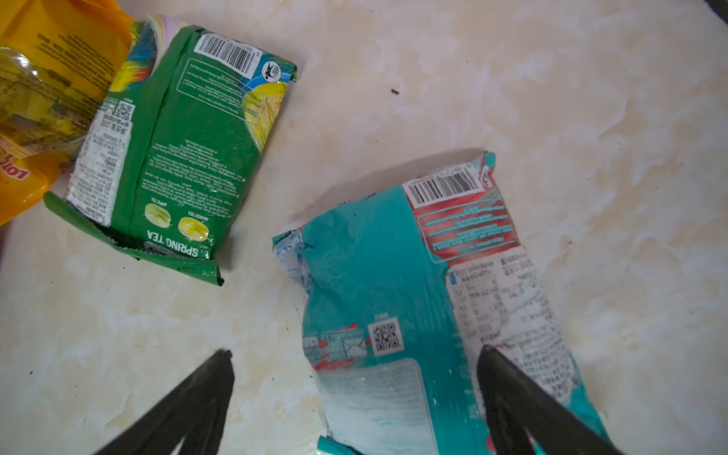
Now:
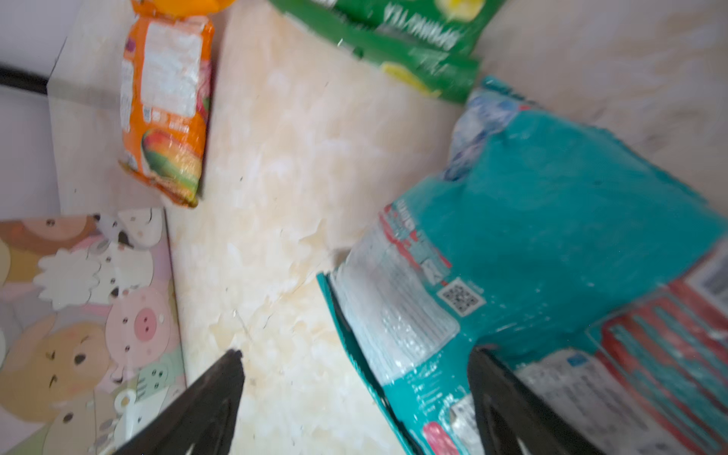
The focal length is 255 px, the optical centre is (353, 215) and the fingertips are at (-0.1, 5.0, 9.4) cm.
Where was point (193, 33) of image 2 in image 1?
out of view
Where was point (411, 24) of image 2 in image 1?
[167, 242]
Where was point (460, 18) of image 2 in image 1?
[197, 239]
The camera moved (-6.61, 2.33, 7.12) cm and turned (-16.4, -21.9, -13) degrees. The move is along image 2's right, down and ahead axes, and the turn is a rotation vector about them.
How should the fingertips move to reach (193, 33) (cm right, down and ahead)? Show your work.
Same point in image 1: out of view, so can't triangulate
Depth by eye ≈ 20.0 cm
Right of the camera ≈ -12.5 cm
Down from the camera ≈ -13.4 cm
From the fingertips = (right, down, depth) - fingertips = (-12.5, -13.4, 20.0) - (-0.1, 5.0, 9.4) = (-12.4, -18.4, 10.6) cm
Would the fingertips close on that exact spot? no
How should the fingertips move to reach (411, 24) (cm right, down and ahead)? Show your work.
Same point in image 1: (167, 242)
Lens distortion: small
Without the rotation = (167, 242) rotated by (16.4, 21.9, 13) degrees = (292, 143)
Parallax in x = 292 - 411 = -119 px
Pixels from centre = 292 - 353 = -61 px
Depth = (focal length × move right - pixels from centre × move ahead) / parallax = (255 × (-6.61) - (-61) × 7.12) / (-119) = (-1685.55 - (-434.32)) / (-119) = -1251.23 / (-119) = 10.5 cm
Right of the camera ≈ 2.4 cm
Down from the camera ≈ -7.3 cm
From the fingertips = (right, down, depth) - fingertips = (2.4, -7.3, 10.5) - (-0.1, 5.0, 9.4) = (2.5, -12.3, 1.1) cm
Would the fingertips close on that exact spot? no
